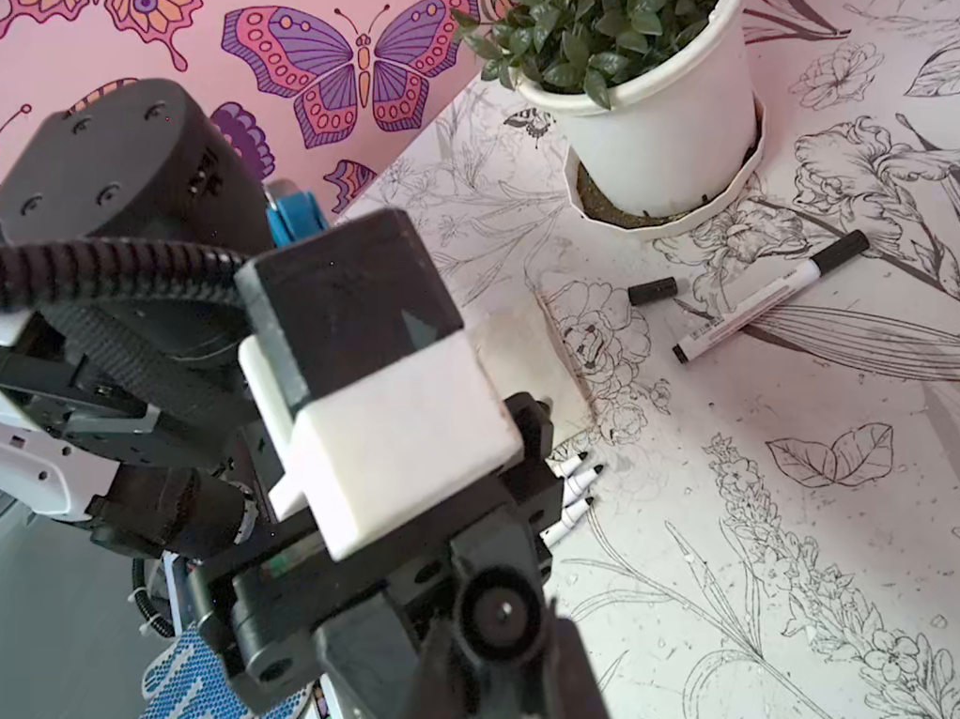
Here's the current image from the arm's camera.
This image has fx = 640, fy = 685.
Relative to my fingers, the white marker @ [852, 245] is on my right.
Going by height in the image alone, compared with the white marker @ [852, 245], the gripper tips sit lower.
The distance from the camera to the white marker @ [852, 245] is 408 mm.
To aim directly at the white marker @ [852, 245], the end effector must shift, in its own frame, down.
